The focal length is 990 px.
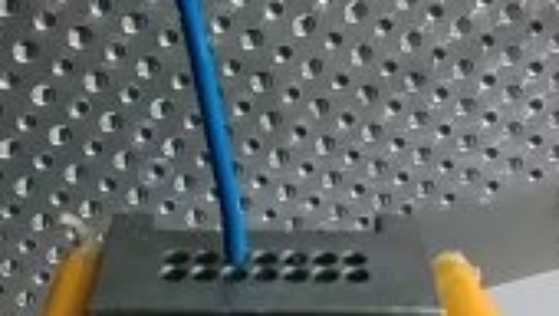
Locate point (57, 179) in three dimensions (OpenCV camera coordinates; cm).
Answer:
(-8.8, 0.8, 39.0)

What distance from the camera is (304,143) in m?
0.405

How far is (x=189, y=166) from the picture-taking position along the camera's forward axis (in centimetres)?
39.9

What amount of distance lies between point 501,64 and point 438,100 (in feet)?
0.094

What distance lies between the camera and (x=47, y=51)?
1.153ft

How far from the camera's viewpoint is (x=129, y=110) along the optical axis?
0.376 metres

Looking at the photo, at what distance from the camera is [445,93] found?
1.337ft

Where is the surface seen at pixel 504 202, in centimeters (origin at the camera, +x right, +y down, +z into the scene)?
(10.3, 2.0, 45.5)

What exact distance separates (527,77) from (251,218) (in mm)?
130

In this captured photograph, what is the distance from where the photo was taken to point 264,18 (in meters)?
0.364

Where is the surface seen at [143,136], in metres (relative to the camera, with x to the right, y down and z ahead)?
(-0.054, -0.008, 0.388)

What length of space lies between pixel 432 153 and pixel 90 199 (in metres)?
0.146

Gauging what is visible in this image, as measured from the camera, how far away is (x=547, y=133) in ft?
1.418

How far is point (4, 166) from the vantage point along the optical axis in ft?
1.245

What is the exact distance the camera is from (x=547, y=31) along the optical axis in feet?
1.299
